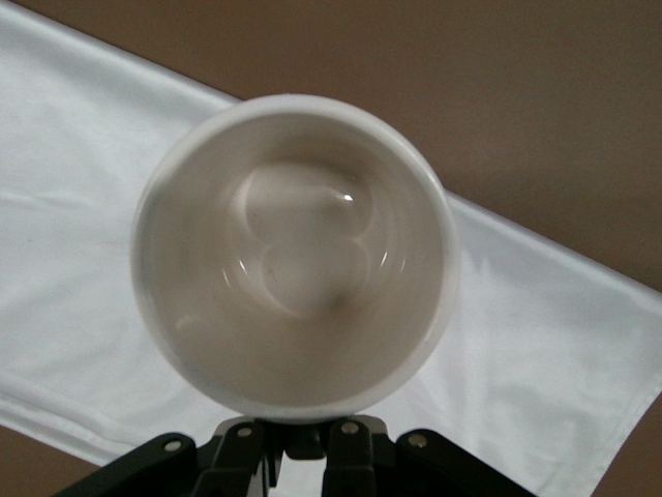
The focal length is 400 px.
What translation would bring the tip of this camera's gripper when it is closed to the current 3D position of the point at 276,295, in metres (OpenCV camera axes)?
(-0.017, -0.037, 0.034)

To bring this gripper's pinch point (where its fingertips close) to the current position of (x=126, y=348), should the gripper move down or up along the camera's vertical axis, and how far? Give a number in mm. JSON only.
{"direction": "down", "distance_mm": 30}

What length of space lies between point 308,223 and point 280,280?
1.24 inches

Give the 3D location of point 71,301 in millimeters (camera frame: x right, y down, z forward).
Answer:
(-237, 47, 359)

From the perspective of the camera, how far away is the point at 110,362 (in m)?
0.365

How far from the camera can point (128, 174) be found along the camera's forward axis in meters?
0.343

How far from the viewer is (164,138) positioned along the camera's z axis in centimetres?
33.6

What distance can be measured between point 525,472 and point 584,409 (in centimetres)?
8.0

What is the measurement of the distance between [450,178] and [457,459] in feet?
0.882

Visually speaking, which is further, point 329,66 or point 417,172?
point 329,66

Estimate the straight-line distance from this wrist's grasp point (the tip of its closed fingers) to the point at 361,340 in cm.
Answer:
3.2

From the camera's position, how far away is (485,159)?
33.2 cm

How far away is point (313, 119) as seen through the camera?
134 millimetres

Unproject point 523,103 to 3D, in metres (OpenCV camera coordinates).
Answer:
(0.156, -0.120, 0.326)

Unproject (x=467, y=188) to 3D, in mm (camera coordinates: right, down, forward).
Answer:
(112, -51, 336)

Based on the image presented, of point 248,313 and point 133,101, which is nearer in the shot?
point 248,313

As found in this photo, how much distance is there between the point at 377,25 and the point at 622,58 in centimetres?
19.9

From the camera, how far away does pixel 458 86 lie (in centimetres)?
32.6

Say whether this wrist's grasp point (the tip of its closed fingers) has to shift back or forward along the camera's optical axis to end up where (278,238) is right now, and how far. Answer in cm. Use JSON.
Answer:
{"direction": "forward", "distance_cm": 3.0}

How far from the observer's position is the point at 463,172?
33.4 centimetres

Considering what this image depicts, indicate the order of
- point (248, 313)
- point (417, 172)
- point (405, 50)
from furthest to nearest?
point (405, 50) > point (248, 313) > point (417, 172)

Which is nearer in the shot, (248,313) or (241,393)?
(241,393)

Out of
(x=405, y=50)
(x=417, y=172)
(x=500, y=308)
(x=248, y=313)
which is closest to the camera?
(x=417, y=172)

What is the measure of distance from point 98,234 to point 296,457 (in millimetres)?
302

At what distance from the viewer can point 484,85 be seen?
1.065 feet

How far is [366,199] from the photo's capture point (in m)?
0.187

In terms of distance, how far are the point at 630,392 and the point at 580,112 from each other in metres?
0.249
